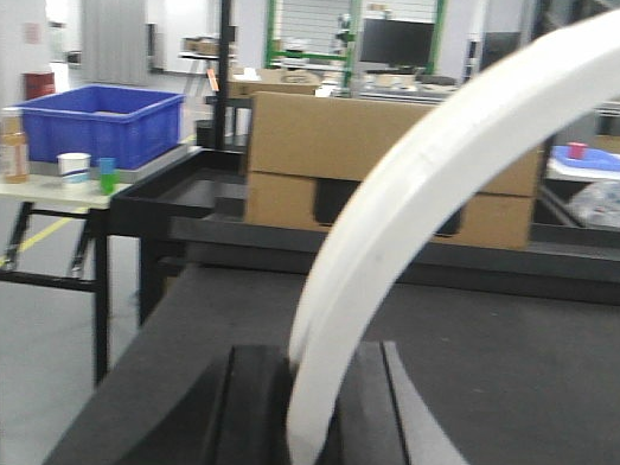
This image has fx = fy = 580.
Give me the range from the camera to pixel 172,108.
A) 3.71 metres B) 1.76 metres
B

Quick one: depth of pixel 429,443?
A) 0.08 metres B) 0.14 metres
A

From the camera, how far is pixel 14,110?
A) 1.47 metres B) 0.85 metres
A

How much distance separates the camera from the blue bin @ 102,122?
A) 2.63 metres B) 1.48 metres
B

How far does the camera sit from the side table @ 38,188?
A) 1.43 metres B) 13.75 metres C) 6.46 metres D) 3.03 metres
A

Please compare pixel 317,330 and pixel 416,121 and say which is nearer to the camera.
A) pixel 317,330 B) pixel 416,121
A

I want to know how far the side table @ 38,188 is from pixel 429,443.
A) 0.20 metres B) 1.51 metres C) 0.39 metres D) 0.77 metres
B

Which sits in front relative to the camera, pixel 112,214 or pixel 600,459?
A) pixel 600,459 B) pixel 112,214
A

